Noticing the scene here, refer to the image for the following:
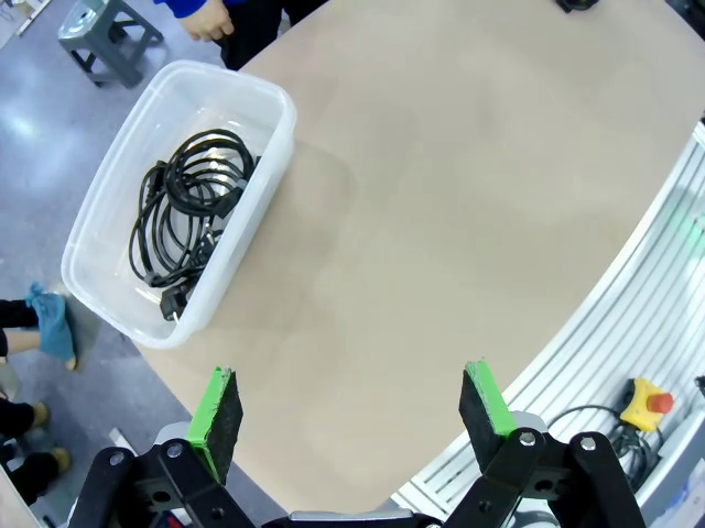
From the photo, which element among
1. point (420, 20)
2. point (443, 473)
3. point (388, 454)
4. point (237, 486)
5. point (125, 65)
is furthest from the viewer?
point (125, 65)

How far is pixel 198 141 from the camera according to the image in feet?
1.72

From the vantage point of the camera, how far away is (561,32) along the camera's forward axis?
525 millimetres

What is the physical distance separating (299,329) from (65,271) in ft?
1.05

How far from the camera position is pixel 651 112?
0.50m

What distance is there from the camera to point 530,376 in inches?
24.24

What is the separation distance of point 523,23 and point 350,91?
1.072 ft

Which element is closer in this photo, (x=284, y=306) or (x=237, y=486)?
(x=284, y=306)

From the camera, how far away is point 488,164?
1.675ft

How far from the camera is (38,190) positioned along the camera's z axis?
62.25 inches

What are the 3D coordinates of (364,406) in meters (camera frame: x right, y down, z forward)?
(0.016, 0.173, 0.490)

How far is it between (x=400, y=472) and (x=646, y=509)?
52.2cm

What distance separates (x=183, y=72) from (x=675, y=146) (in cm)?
77.1

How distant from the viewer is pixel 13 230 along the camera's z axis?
61.86 inches

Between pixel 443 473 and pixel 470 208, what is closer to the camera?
pixel 470 208

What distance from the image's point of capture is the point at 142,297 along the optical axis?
0.51m

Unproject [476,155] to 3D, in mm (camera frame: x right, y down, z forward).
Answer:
(171, -158, 513)
